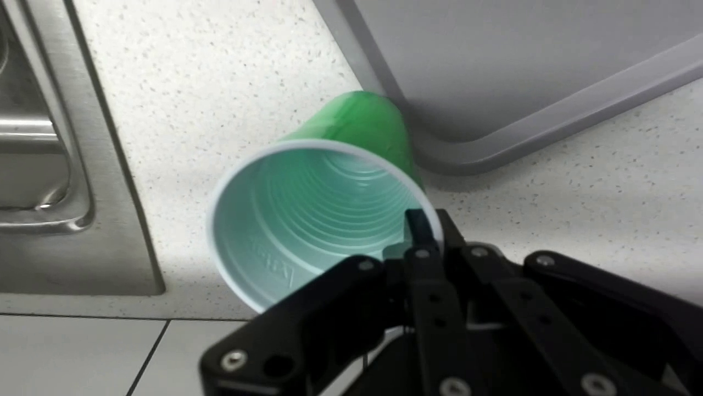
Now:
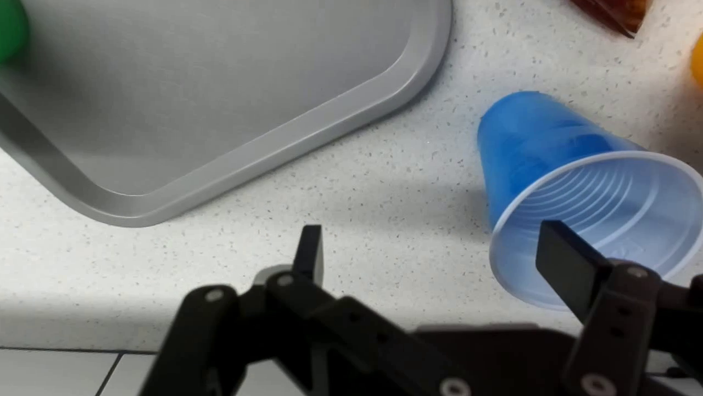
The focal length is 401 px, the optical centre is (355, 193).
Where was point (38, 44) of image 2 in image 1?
out of view
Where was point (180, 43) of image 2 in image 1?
out of view
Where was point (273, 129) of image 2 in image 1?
[644, 60]
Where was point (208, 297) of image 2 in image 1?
on the gripper
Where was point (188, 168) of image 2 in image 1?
[532, 109]
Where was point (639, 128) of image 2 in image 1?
out of view
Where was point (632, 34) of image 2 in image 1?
out of view
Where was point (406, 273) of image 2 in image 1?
out of view
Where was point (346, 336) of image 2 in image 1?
on the gripper
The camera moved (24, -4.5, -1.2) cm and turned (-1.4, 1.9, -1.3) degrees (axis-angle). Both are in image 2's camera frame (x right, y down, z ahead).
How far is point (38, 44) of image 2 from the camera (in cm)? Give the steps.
Same point in image 1: out of view, so can't triangulate
Depth by eye ≈ 25.0 cm
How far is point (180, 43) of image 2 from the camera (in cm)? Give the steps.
Same point in image 1: out of view, so can't triangulate
Depth by eye ≈ 24.8 cm
